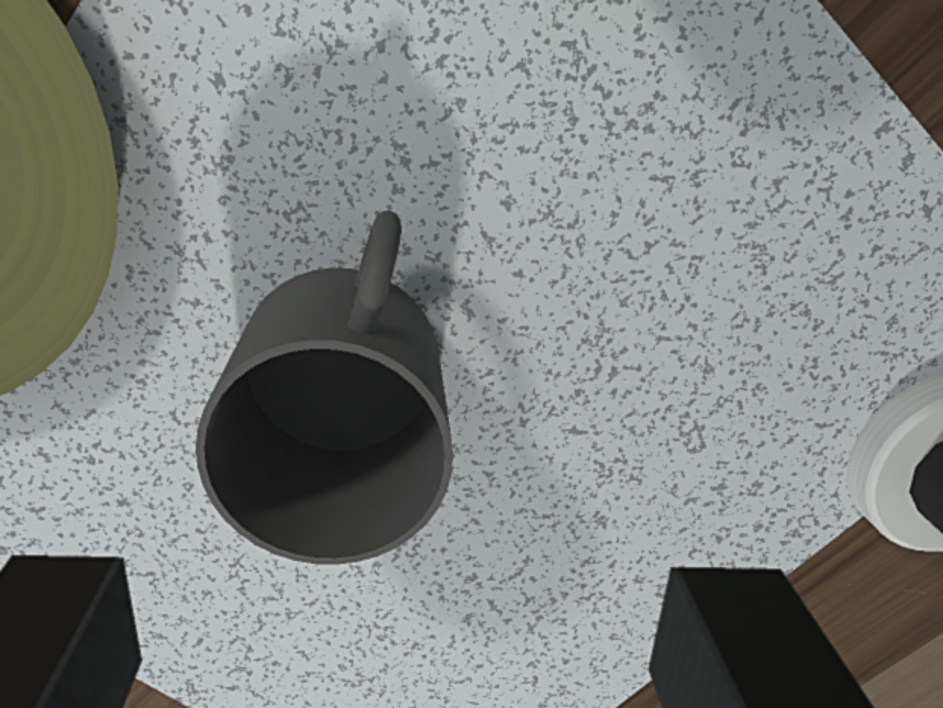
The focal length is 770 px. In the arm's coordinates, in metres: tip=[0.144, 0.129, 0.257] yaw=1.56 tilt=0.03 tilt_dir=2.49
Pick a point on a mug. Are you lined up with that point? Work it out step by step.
Mug: at (331, 416)
Spot straight below the gripper: (394, 259)
Offset right in the image ≈ -0.028 m
Offset up in the image ≈ -0.092 m
Image right, in the arm's axes = (cos(yaw), sin(yaw)) = (cos(1.56), sin(1.56)) = (0.011, 1.000)
Image up, in the arm's axes = (-sin(yaw), cos(yaw)) = (-1.000, 0.011)
Move = offset right * image right + offset up * image up = -0.028 * (0.011, 1.000) + (-0.092) * (-1.000, 0.011) = (0.092, -0.029) m
New position = tip + move = (0.144, 0.129) + (0.092, -0.029) = (0.236, 0.100) m
Length of the move = sqrt(0.092^2 + (-0.029)^2) = 0.096 m
Lined up (within 0.02 m)? 0.096 >= 0.02, so no
